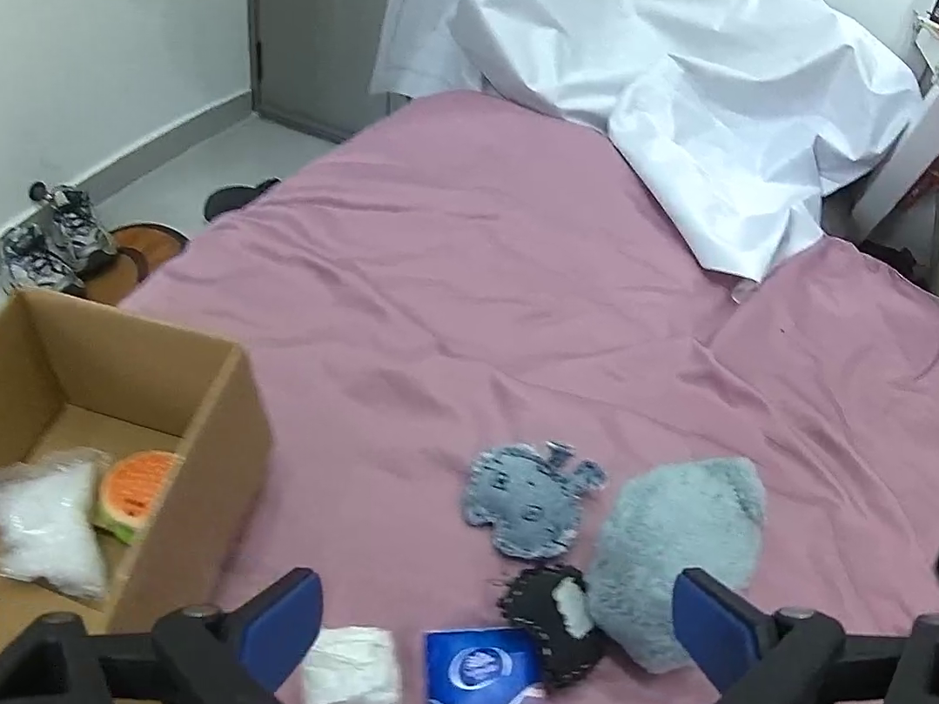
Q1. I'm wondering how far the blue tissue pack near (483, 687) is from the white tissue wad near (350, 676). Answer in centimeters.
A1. 5.7 centimeters

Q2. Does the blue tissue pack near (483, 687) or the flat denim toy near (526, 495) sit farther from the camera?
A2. The flat denim toy

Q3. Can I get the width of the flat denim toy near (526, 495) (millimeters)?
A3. 64 millimeters

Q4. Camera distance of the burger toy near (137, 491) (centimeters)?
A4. 27.8 centimeters

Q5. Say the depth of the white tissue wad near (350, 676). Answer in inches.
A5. 10.0 inches

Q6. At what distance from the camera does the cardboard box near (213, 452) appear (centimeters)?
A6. 25.7 centimeters

